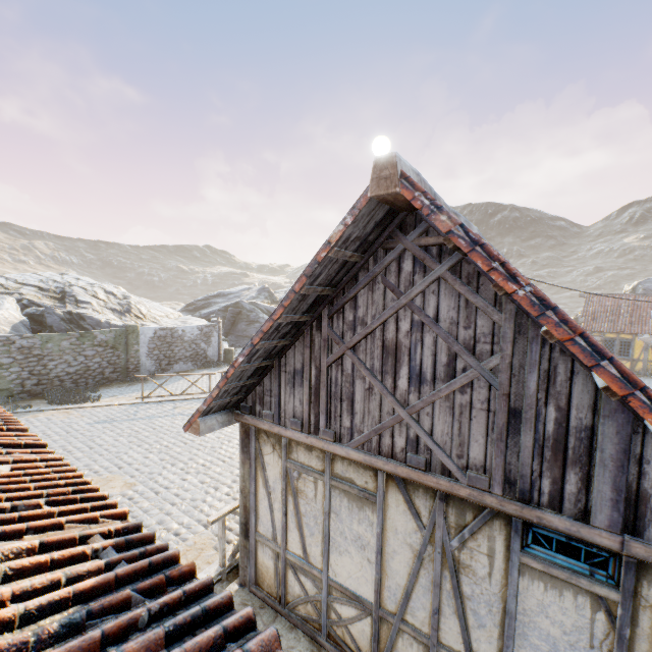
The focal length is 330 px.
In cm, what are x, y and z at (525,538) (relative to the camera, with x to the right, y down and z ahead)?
(189, 202, 310)

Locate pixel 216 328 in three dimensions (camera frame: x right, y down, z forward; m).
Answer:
(-7.89, 0.18, 23.50)

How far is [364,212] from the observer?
2.94 meters

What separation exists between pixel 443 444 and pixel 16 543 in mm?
3317

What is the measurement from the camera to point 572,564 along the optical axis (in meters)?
2.90

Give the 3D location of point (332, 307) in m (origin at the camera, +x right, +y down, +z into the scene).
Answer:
(0.08, -0.22, 3.88)

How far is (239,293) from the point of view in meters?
41.3

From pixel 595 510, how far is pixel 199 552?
6.52m

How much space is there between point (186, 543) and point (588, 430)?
23.3 ft

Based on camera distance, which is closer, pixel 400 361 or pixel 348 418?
pixel 400 361

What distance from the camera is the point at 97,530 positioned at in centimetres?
235

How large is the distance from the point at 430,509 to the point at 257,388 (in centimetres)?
269

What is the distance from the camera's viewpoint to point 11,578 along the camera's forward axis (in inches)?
70.1

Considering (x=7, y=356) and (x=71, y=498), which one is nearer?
(x=71, y=498)

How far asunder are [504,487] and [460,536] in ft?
2.95

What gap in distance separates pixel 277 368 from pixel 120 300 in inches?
1105

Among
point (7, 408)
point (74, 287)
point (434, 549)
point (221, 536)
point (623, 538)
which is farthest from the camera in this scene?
point (74, 287)

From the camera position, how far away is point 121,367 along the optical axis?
18469 millimetres

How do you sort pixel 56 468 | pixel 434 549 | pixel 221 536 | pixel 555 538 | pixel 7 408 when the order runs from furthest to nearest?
pixel 7 408 → pixel 221 536 → pixel 434 549 → pixel 56 468 → pixel 555 538

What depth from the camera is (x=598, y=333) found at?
25000 millimetres

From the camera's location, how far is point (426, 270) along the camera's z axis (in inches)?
128

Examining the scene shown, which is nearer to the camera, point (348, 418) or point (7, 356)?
point (348, 418)

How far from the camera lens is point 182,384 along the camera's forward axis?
714 inches
